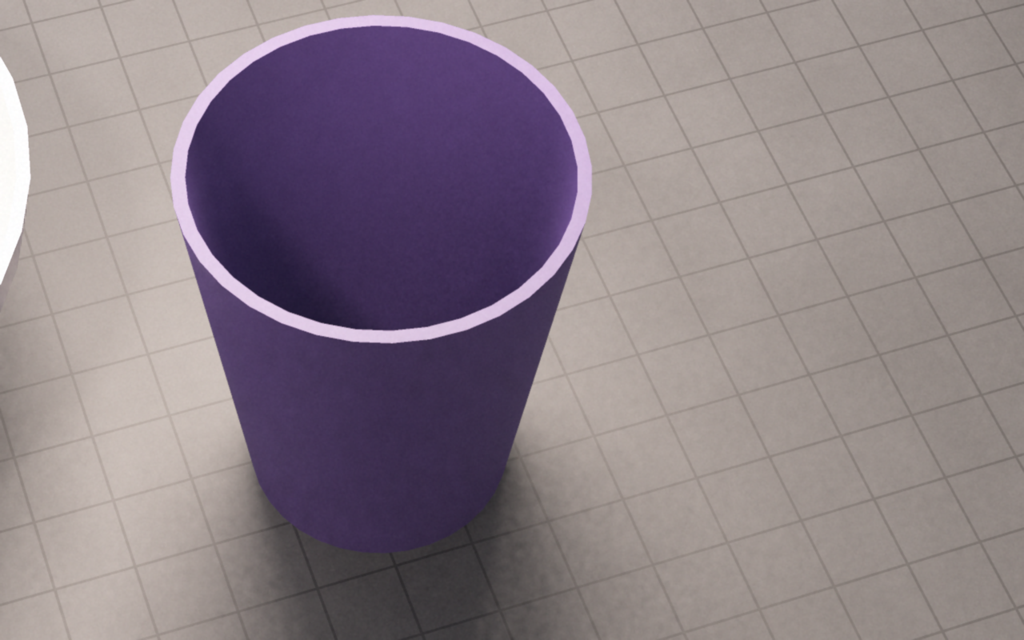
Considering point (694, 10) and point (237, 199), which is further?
point (694, 10)

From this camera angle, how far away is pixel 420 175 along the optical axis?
0.62 m

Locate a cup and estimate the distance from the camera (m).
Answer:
(380, 235), 0.634 m

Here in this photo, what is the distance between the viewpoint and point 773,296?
2.226 ft

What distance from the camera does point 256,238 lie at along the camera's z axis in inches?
24.12

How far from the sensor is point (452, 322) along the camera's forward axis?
541mm

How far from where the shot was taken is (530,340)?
569 mm

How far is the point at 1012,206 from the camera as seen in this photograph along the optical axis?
69.9 centimetres

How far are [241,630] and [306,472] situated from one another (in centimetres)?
4.4

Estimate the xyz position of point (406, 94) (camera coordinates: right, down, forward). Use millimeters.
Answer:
(-24, -51, 601)

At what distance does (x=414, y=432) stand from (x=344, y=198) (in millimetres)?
74

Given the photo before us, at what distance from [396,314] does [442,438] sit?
3.07 inches

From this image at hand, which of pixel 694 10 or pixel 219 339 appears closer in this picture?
pixel 219 339

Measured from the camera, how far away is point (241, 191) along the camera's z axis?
598 mm

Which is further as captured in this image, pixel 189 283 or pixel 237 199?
pixel 189 283

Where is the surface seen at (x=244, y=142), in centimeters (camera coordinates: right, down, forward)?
(-5.9, -3.9, 59.1)

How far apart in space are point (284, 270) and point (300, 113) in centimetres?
4.6

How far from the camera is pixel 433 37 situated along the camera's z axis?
588 mm
